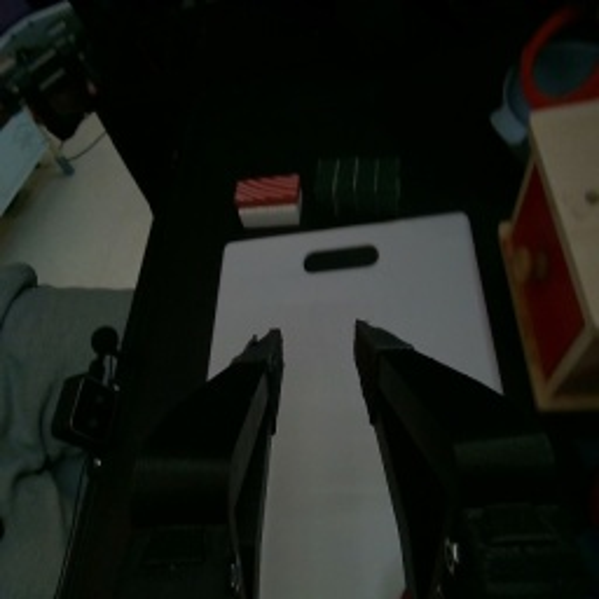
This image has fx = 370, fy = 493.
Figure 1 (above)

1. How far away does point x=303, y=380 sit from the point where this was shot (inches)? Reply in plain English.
The z-distance from the camera to point x=303, y=380 is 13.8 inches.
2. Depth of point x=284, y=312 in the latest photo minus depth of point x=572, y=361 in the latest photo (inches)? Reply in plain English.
With point x=572, y=361 in the latest photo set to zero depth, point x=284, y=312 in the latest photo sits at 5.4 inches.
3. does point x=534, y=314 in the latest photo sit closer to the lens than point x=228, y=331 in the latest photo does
yes
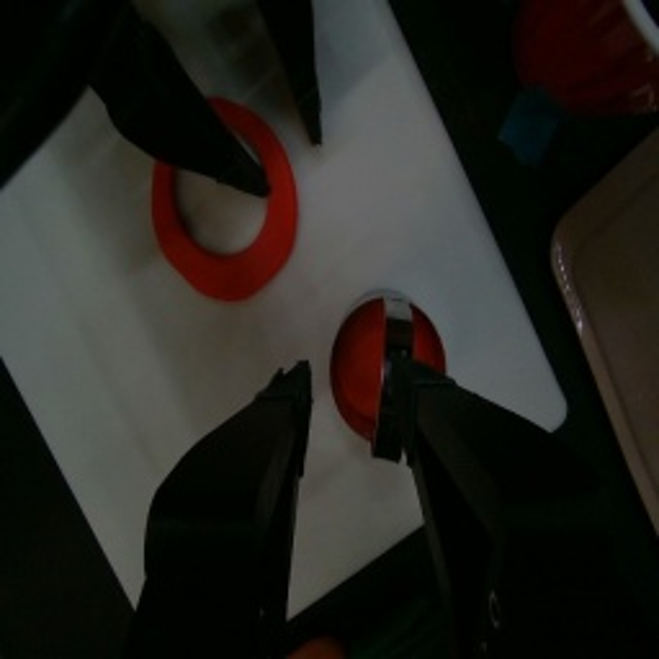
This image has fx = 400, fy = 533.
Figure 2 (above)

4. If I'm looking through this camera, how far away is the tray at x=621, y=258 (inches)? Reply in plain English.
From the lens, the tray at x=621, y=258 is about 8.5 inches away.
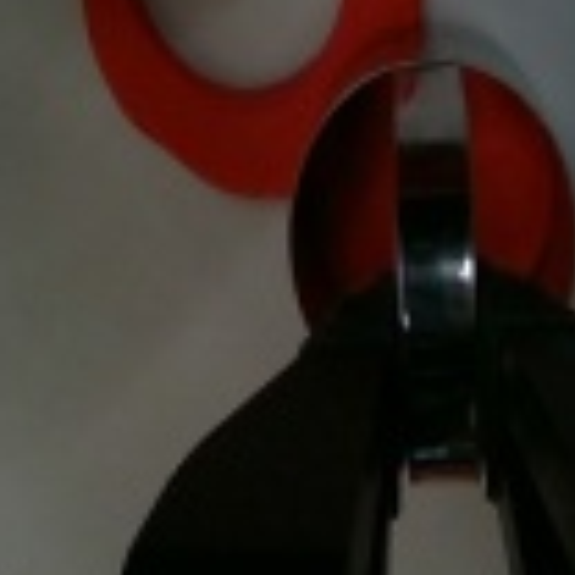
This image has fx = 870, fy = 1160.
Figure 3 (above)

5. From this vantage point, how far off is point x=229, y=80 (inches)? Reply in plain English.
The distance from the camera to point x=229, y=80 comes out to 8.4 inches.
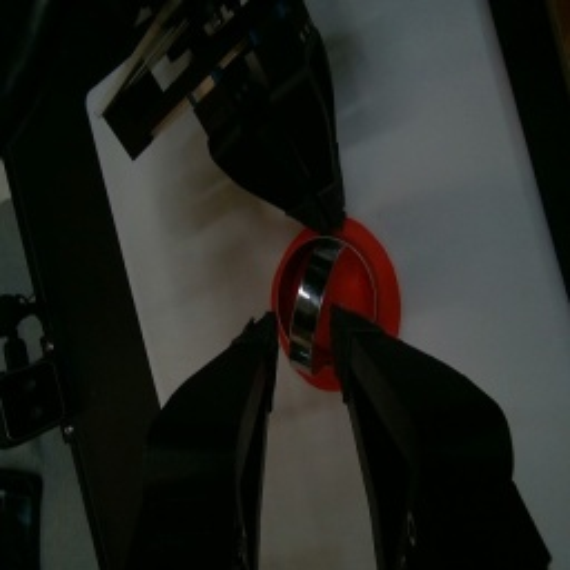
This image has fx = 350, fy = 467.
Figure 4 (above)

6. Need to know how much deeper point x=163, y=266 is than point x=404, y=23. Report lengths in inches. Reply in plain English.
The front-to-back separation from point x=404, y=23 back to point x=163, y=266 is 2.5 inches.
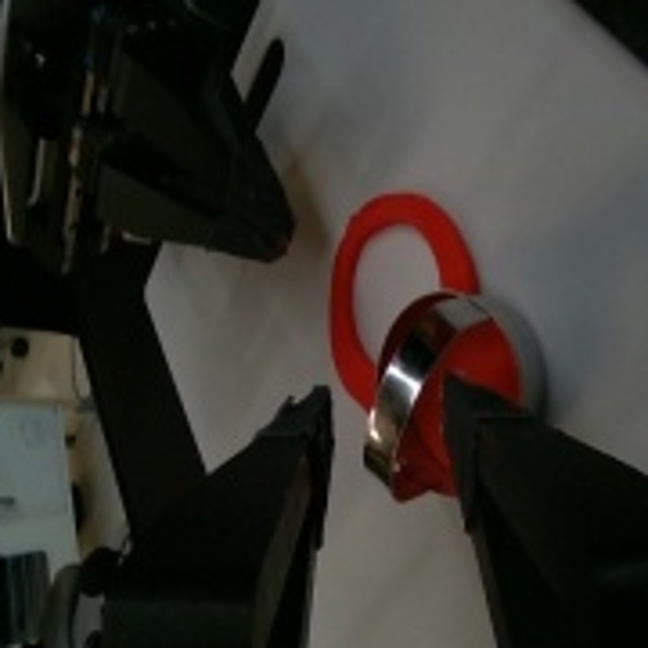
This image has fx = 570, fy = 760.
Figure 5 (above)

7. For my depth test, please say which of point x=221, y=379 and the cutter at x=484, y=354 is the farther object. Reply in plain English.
Measured from the camera, the farther of point x=221, y=379 and the cutter at x=484, y=354 is point x=221, y=379.
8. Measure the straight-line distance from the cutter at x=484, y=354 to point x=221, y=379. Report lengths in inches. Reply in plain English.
The actual distance between the cutter at x=484, y=354 and point x=221, y=379 is close to 8.4 inches.
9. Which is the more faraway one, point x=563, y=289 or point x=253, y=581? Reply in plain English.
Given point x=563, y=289 and point x=253, y=581, the farther one from the lens is point x=563, y=289.
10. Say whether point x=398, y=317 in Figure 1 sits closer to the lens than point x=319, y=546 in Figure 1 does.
no
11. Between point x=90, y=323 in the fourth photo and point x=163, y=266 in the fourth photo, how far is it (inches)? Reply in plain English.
The distance from point x=163, y=266 in the fourth photo to point x=90, y=323 in the fourth photo is 3.4 inches.
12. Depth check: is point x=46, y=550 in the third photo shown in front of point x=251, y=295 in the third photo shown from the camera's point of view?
no
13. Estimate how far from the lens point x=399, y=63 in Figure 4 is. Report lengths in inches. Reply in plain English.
Point x=399, y=63 in Figure 4 appears at a camera distance of 8.1 inches.
